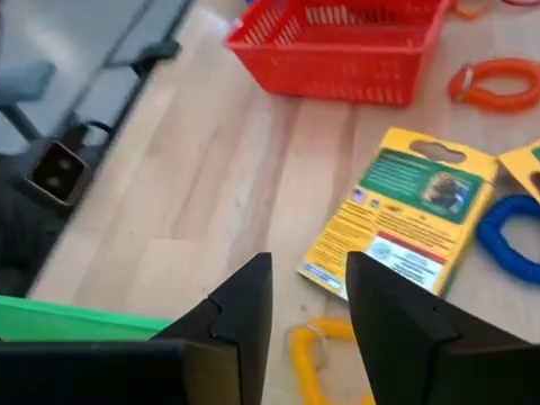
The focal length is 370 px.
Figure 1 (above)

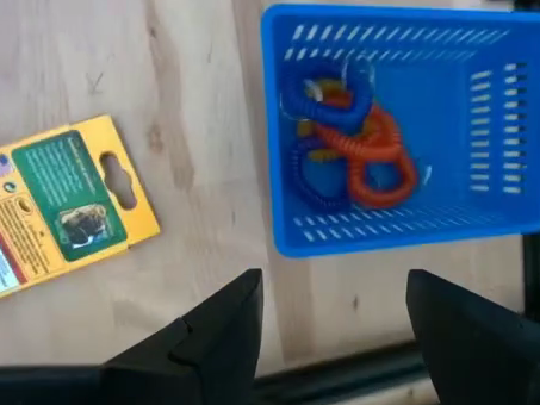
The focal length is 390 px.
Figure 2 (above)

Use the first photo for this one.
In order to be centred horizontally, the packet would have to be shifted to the left.
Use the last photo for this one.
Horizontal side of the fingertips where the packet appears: left
